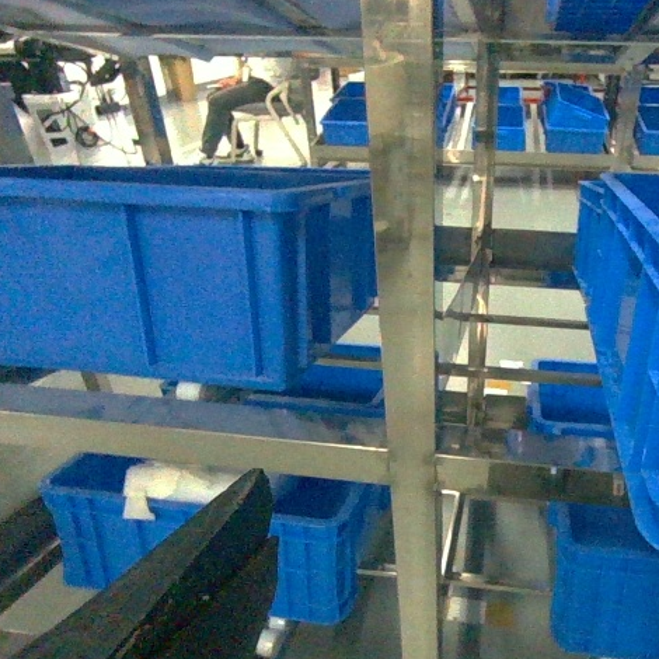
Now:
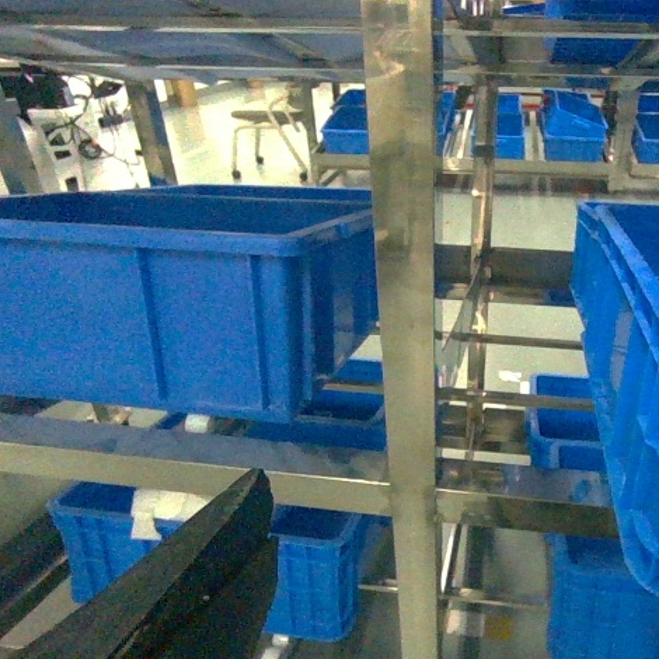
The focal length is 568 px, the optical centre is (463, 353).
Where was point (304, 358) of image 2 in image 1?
[300, 324]
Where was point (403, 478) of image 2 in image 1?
[401, 444]
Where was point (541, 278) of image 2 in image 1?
[544, 259]
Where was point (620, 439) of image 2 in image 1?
[629, 401]
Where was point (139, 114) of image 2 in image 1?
[134, 90]
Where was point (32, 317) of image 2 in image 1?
[17, 280]
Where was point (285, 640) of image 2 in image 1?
[282, 623]
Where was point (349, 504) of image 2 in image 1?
[346, 471]
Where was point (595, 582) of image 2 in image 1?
[599, 562]
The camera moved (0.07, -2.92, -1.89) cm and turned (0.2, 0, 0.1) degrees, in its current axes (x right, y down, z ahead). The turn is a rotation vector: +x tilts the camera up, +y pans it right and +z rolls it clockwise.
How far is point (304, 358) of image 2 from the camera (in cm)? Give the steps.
In image 1: (300, 324)
Lens distortion: small
Corrected for the turn = (300, 324) rotated by (-0.2, 0, -0.1) degrees = (300, 326)
Disparity in y = 326 - 358 = -32 px
Pixels from centre = 326 - 353 = -27 px
Depth = (focal length × move down - pixels from centre × move ahead) / disparity = (568 × (-2.92) - (-27) × (-1.89)) / (-32) = (-1658.56 - 51.03) / (-32) = -1709.59 / (-32) = 53.4 cm
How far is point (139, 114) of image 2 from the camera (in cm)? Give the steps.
In image 1: (134, 90)
Lens distortion: too large to triangulate
Depth by eye ≈ 100.4 cm
